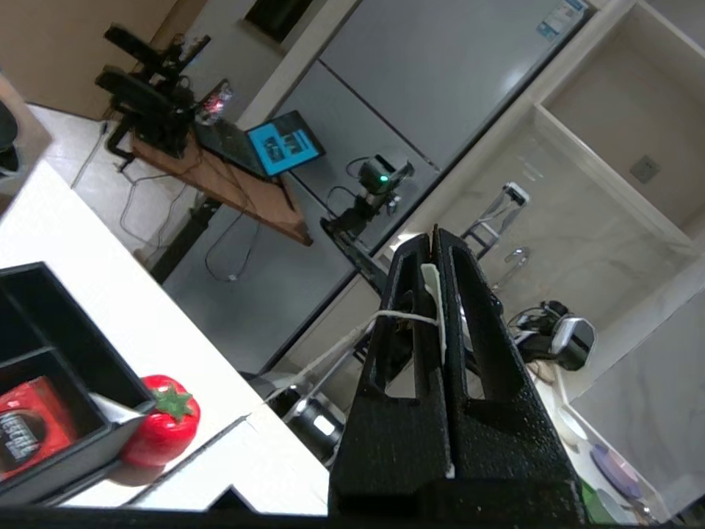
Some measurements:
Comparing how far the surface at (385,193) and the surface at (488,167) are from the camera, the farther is the surface at (488,167).
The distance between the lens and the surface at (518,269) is 200 cm.
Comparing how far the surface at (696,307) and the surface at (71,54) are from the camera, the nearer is the surface at (696,307).
